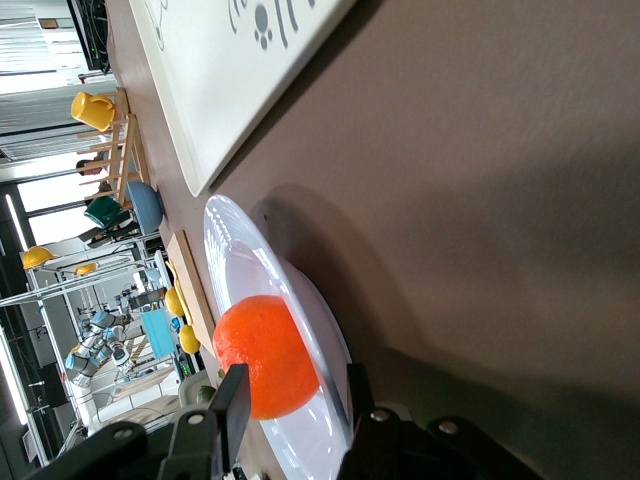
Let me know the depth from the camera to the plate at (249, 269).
27.4cm
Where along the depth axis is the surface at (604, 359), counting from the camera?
8.8cm
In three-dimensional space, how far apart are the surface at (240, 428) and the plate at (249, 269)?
14.1cm
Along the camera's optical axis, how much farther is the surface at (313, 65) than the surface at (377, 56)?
3.4cm
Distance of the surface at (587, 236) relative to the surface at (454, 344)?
6.3cm
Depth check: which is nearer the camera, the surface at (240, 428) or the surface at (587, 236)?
the surface at (587, 236)
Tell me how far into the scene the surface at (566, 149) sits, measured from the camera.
8.3cm
